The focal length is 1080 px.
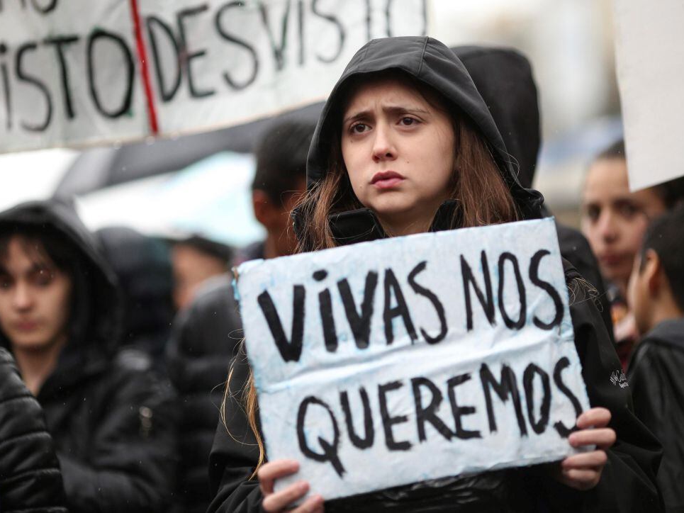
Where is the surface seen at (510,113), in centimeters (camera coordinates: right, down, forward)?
(57, -49, 369)

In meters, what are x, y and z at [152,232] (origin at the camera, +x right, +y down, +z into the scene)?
(-1.47, -0.19, 8.41)

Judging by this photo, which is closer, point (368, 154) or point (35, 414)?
point (368, 154)

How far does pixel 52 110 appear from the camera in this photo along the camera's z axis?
4.50 meters

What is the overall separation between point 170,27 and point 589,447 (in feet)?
9.30

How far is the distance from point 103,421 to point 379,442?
212 centimetres

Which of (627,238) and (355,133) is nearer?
(355,133)

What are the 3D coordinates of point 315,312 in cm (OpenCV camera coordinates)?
(-6, 12, 235)

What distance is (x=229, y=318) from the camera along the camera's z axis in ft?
16.6

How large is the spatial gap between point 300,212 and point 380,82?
400 mm

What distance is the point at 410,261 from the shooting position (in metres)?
2.38

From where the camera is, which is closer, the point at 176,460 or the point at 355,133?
the point at 355,133

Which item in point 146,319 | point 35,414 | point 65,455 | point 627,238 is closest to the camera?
point 35,414

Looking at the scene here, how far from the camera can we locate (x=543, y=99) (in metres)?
29.8

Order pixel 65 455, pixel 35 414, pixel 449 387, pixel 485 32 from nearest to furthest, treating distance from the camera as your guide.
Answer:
1. pixel 449 387
2. pixel 35 414
3. pixel 65 455
4. pixel 485 32

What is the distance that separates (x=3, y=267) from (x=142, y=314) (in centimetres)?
261

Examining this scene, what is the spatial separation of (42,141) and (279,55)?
3.44 feet

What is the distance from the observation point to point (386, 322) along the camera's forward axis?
237cm

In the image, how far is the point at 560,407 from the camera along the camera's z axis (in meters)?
2.34

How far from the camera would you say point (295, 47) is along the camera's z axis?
172 inches

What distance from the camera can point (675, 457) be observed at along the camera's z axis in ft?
11.2

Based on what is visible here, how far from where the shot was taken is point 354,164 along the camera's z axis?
2662 millimetres

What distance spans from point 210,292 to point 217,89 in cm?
120
